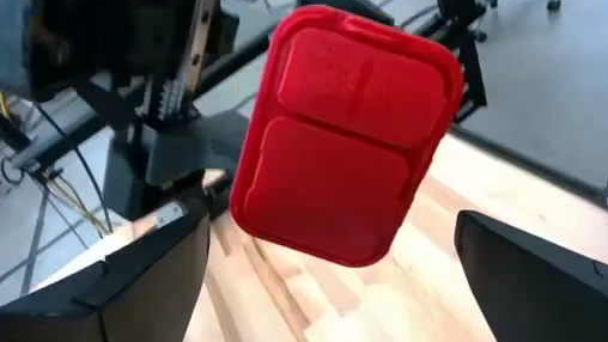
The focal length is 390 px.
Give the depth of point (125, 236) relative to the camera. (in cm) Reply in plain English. Point (125, 236) is at a depth of 73.6 centimetres.
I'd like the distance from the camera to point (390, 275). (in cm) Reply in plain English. The camera is separated from point (390, 275) by 44.2 centimetres.
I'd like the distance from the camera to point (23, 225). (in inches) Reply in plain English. In this image, the depth of point (23, 225) is roughly 125.6 inches.
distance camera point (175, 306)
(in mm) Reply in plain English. Along the camera's viewing axis, point (175, 306) is 85 millimetres out.
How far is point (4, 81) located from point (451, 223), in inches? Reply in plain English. Taking depth into account, point (4, 81) and point (451, 223) are 17.2 inches apart.
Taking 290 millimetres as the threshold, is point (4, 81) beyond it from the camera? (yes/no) No
